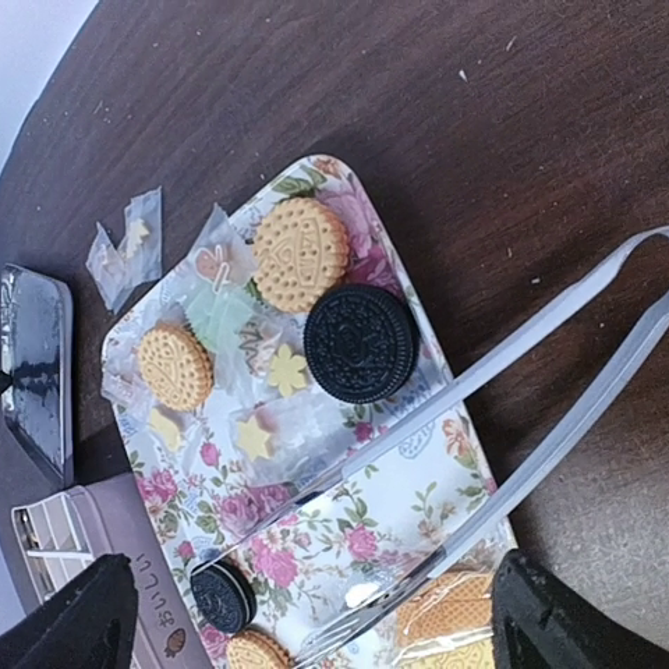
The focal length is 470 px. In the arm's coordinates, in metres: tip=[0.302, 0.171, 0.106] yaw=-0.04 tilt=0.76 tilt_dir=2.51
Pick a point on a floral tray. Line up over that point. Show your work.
Floral tray: pixel (375, 523)
Spot straight below the gripper: (466, 469)
Gap right in the picture ≈ -0.038 m
Gap up in the picture ≈ -0.030 m
Picture right, in the arm's axes = (cos(yaw), sin(yaw)) = (cos(-0.04), sin(-0.04)) = (0.999, -0.040)
Picture up, in the arm's axes = (-sin(yaw), cos(yaw)) = (0.040, 0.999)
Move = gap right × picture right + gap up × picture up = -0.038 × (0.999, -0.040) + (-0.030) × (0.040, 0.999) = (-0.039, -0.028) m
Target = tip + move = (0.302, 0.171) + (-0.039, -0.028) = (0.263, 0.143) m
Length of the move = √((-0.039)² + (-0.028)²) = 0.048 m
Lined up before the move (within 0.02 m)? 0.048 ≥ 0.02, so no
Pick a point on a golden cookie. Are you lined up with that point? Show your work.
Golden cookie: pixel (301, 244)
Spot straight below the gripper: (466, 469)
Gap right in the picture ≈ -0.065 m
Gap up in the picture ≈ 0.088 m
Picture right, in the arm's axes = (cos(yaw), sin(yaw)) = (cos(-0.04), sin(-0.04)) = (0.999, -0.040)
Picture up, in the arm's axes = (-sin(yaw), cos(yaw)) = (0.040, 0.999)
Move = gap right × picture right + gap up × picture up = -0.065 × (0.999, -0.040) + 0.088 × (0.040, 0.999) = (-0.061, 0.091) m
Target = tip + move = (0.302, 0.171) + (-0.061, 0.091) = (0.241, 0.262) m
Length of the move = √((-0.061)² + 0.091²) = 0.110 m
Lined up (within 0.02 m)? 0.110 ≥ 0.02, so no
